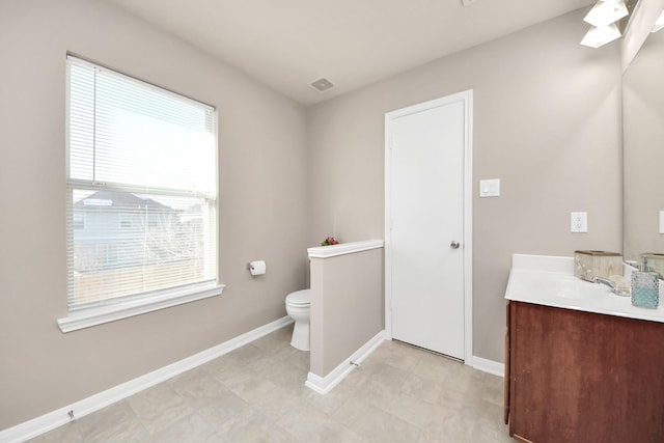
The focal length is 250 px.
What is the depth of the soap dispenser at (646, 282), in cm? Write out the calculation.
Opposite edges: (644, 256), (644, 308)
True size ≈ 21.0 cm
Apparent size = 308 - 256 = 52 px
Depth = focal length × true size / apparent size = 250 × 21.0 / 52 = 101.0 cm
